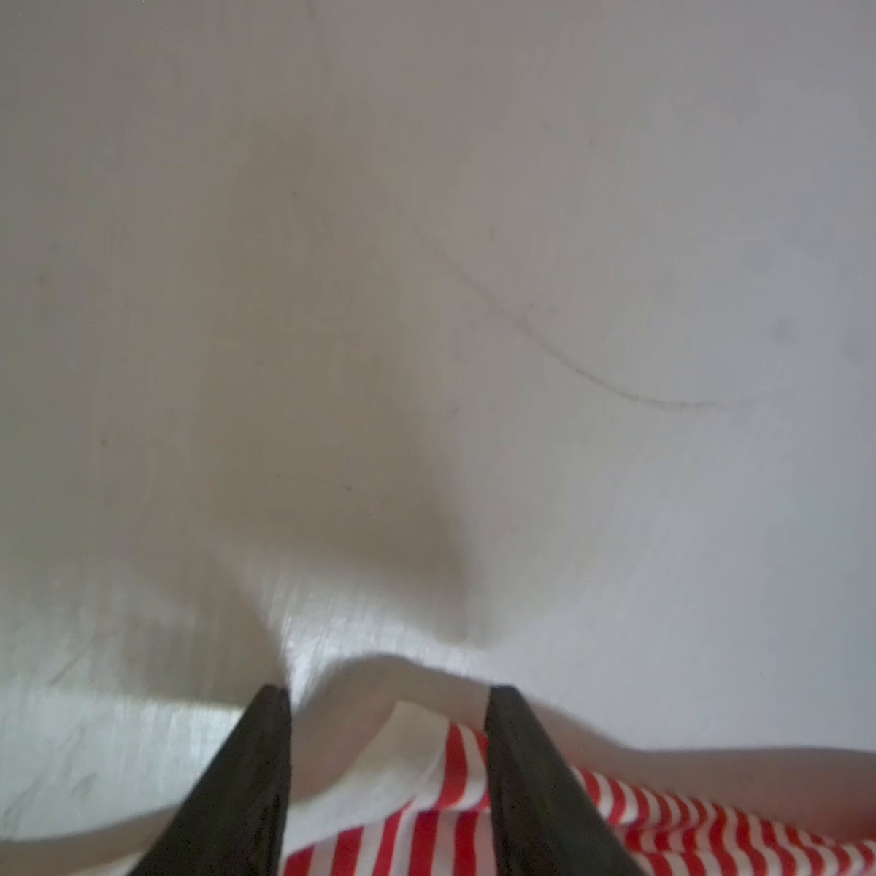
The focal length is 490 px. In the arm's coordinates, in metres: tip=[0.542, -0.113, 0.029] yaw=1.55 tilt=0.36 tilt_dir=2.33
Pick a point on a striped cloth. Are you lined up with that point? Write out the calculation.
Striped cloth: pixel (686, 837)
Where the gripper would land: (371, 676)
Offset right in the picture ≈ 0.084 m
Offset up in the picture ≈ -0.056 m
Picture right, in the arm's axes = (cos(yaw), sin(yaw)) = (cos(1.55), sin(1.55)) = (0.021, 1.000)
Picture up, in the arm's axes = (-sin(yaw), cos(yaw)) = (-1.000, 0.021)
Move = offset right × picture right + offset up × picture up = 0.084 × (0.021, 1.000) + (-0.056) × (-1.000, 0.021) = (0.058, 0.083) m
Target = tip + move = (0.542, -0.113) + (0.058, 0.083) = (0.600, -0.030) m
Distance to move = √(0.058² + 0.083²) = 0.101 m
Lined up (within 0.02 m)? 0.101 ≥ 0.02, so no
